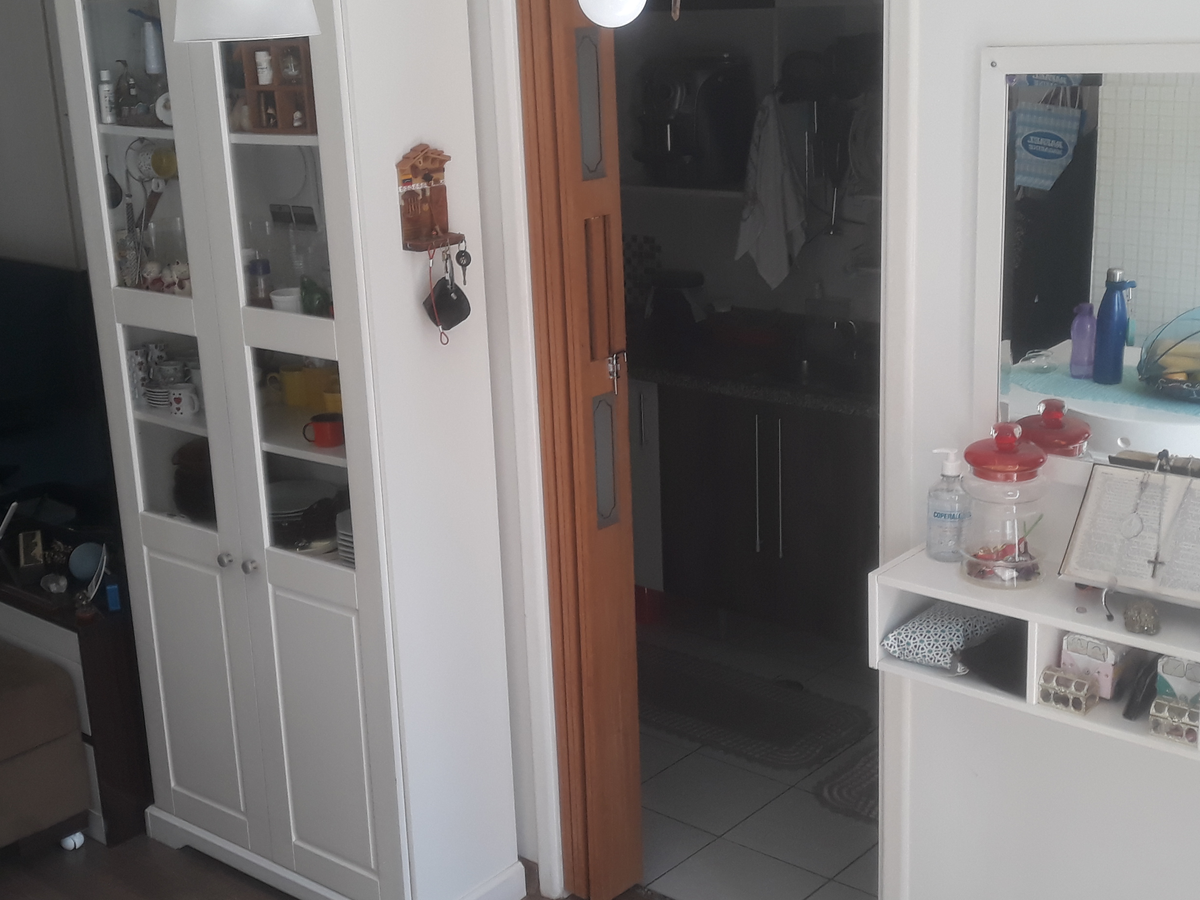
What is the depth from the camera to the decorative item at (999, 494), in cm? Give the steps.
Opposite edges: (1008, 421), (1004, 588)
True size across the line of sight ≈ 26.0 cm
Size in pixels = √((1008 - 1004)² + (588 - 421)²) = 167 px
Focal length ≈ 1560 px
Depth = focal length × true size / size in pixels = 1560 × 26.0 / 167 = 242.9 cm
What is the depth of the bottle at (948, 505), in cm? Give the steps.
Opposite edges: (951, 447), (943, 561)
True size across the line of sight ≈ 18.5 cm
Size in pixels = √((951 - 943)² + (561 - 447)²) = 114 px
Depth = focal length × true size / size in pixels = 1560 × 18.5 / 114 = 253.2 cm
